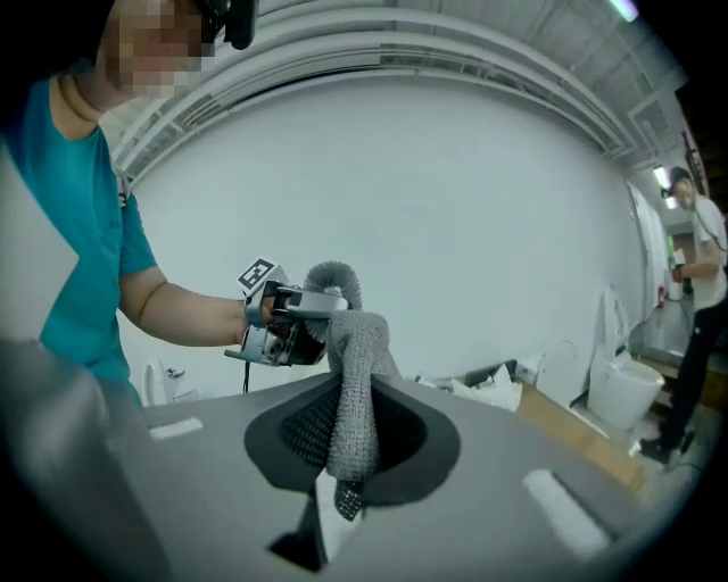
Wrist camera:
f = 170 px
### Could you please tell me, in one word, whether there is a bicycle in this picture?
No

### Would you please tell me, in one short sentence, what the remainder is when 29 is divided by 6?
The remainder is 5.

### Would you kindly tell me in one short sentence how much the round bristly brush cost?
I'm sorry, but the price of the brush can't be told from the photo.

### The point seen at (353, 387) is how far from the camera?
0.09 meters from the camera.

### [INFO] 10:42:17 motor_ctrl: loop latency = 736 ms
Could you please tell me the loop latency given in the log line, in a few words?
736 ms

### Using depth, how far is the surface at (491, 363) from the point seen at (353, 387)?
I get 0.99 meters.

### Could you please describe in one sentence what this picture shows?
A fisheye view shows a person in a teal top with a mechanical device at their hand next to a round bristly brush, with a white wall behind and another person standing near a white toilet on the right.

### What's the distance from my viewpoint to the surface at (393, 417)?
Somewhere near 0.07 meters.

